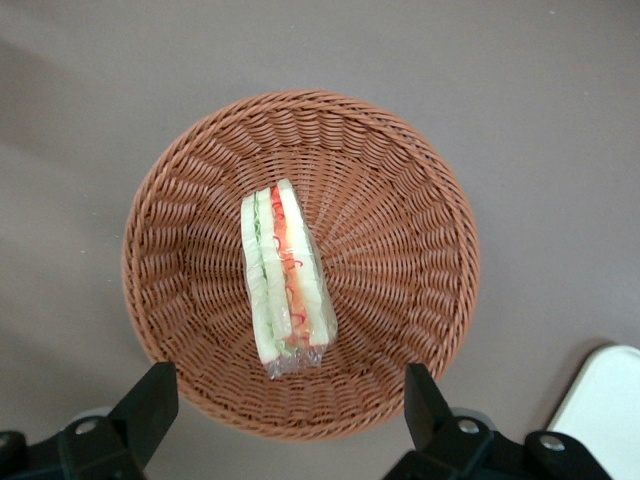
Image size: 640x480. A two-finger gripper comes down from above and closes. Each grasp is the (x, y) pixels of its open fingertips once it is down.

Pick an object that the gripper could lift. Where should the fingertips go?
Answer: [[236, 303], [336, 289]]

